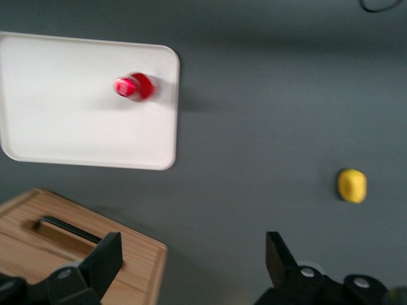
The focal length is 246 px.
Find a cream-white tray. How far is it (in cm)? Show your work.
Pixel: (70, 121)
Endpoints: (83, 164), (91, 40)
Size in pixels = √((91 - 83)² + (164 - 40)²) = 124 px
True size ≈ 27.0 cm
Depth = focal length × true size / size in pixels = 246 × 27.0 / 124 = 53.6 cm
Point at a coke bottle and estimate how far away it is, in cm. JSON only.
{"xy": [135, 87], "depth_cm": 38.5}
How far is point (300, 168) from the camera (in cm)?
58.6
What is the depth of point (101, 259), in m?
0.11
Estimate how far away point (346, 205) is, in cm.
61.5
